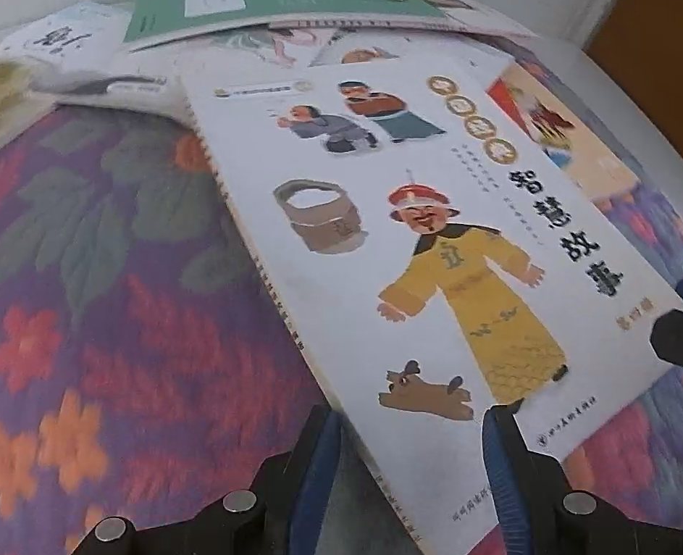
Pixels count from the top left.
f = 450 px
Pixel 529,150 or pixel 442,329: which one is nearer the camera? Pretty sure it's pixel 442,329.
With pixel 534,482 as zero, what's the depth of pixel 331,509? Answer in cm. Around 4.6 centimeters deeper.
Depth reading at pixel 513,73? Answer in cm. Roughly 31.3 centimeters from the viewpoint.
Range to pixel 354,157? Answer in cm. About 19.6 centimeters from the camera.
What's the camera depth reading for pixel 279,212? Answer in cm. Somewhere near 16.9 centimeters.
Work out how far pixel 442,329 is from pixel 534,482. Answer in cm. It's about 8.1 centimeters.
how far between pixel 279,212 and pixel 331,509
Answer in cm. Straight line: 10.8 centimeters.
